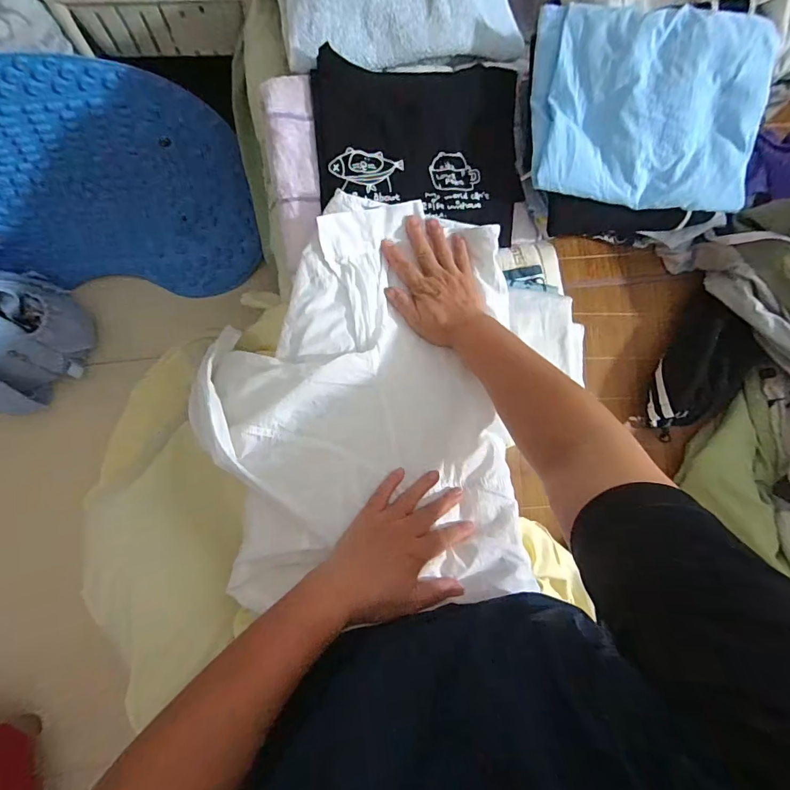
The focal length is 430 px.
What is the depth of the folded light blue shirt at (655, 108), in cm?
49.3
